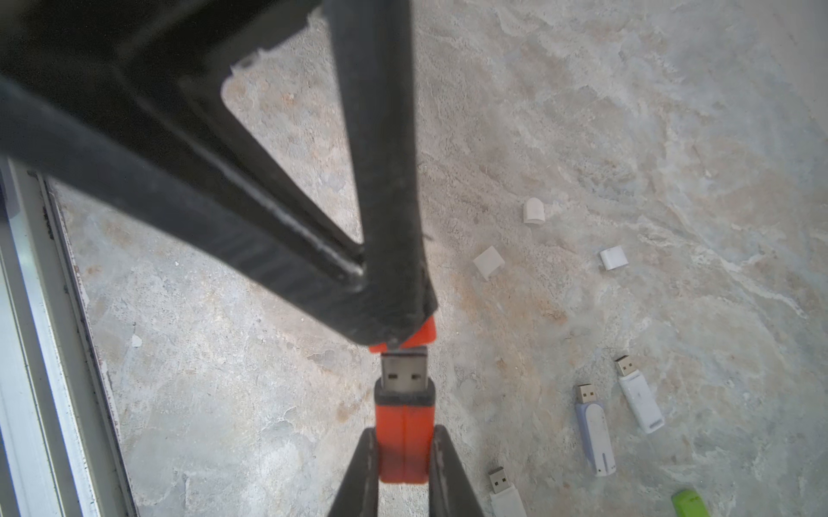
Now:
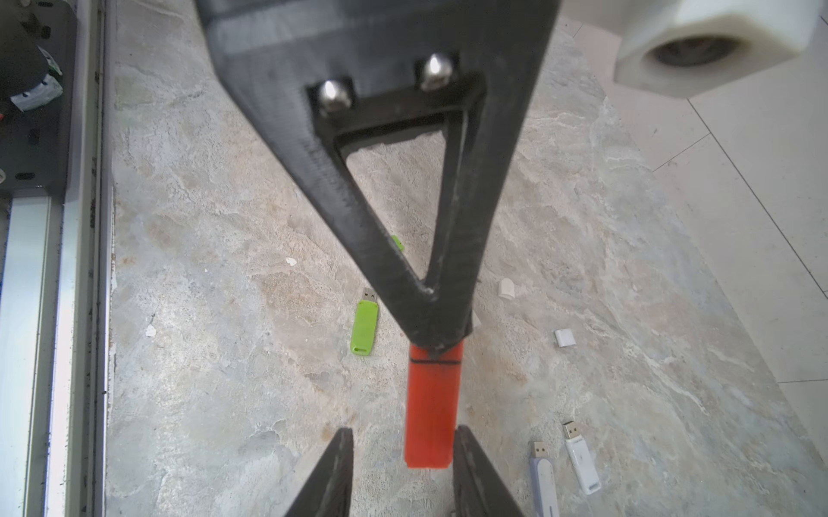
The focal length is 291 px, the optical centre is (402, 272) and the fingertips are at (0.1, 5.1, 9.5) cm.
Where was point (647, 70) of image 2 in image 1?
out of view
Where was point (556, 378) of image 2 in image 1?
[604, 308]
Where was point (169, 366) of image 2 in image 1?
[164, 374]
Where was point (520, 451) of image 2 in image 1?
[564, 398]
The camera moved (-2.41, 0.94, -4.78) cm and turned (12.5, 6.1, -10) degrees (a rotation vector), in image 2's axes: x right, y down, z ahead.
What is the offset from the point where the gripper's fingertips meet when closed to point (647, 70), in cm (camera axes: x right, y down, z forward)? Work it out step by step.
Same point in image 1: out of view, so can't triangulate
Depth by eye ≈ 7.9 cm
Right of the camera ≈ 6.6 cm
Down from the camera ≈ -5.1 cm
Offset = (right, down, depth) - fingertips = (6.6, -5.1, 7.9) - (0.1, 5.1, 9.5) = (6.5, -10.2, -1.6) cm
Between the fingers? no
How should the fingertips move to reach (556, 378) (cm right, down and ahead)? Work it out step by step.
Same point in image 1: (604, 308)
Lens distortion: small, but non-square pixels can throw off triangulation
Depth by eye ≈ 29.5 cm
Right of the camera ≈ 15.7 cm
Down from the camera ≈ 10.0 cm
Offset = (right, down, depth) - fingertips = (15.7, 10.0, 29.5) - (0.1, 5.1, 9.5) = (15.6, 4.9, 20.0) cm
Between the fingers? no
